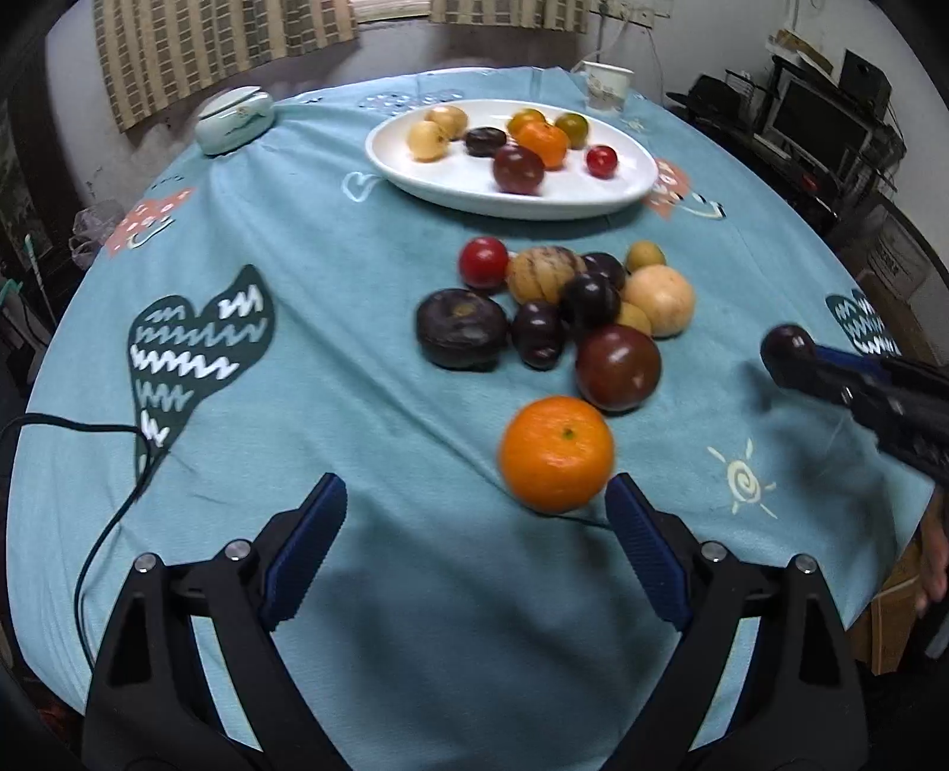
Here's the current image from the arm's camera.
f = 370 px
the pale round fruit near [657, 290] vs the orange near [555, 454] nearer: the orange
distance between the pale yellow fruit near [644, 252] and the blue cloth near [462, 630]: 0.22 m
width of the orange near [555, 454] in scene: 0.04 m
